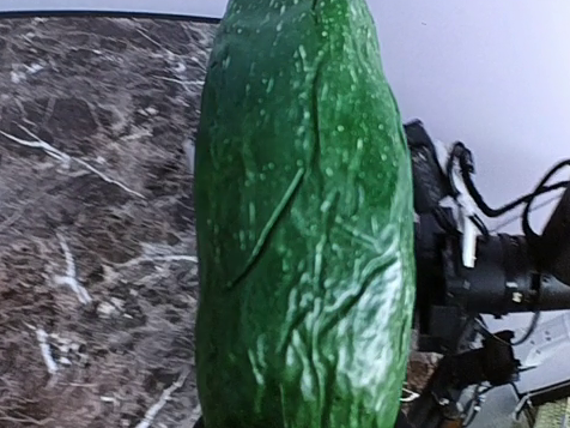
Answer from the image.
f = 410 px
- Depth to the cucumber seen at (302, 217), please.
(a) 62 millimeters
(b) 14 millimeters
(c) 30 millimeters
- (a) 62 millimeters
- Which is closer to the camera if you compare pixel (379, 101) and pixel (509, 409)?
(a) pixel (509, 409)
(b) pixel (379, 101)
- (b) pixel (379, 101)
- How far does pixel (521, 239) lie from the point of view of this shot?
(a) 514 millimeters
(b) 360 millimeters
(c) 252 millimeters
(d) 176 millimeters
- (c) 252 millimeters
